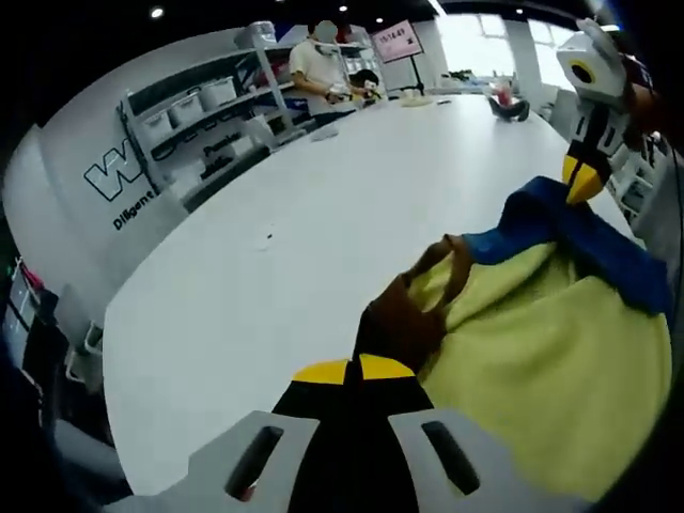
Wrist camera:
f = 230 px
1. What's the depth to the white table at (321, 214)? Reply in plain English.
The distance between the lens and the white table at (321, 214) is 359 millimeters.
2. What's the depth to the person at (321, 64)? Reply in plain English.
The distance between the lens and the person at (321, 64) is 1148 millimeters.
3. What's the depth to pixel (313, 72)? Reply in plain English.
The distance between the lens and pixel (313, 72) is 1173 millimeters.
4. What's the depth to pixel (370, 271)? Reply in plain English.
The distance between the lens and pixel (370, 271) is 236 millimeters.
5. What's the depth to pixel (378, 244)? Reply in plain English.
The distance between the lens and pixel (378, 244) is 264 millimeters.
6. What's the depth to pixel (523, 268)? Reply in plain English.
The distance between the lens and pixel (523, 268) is 148 millimeters.
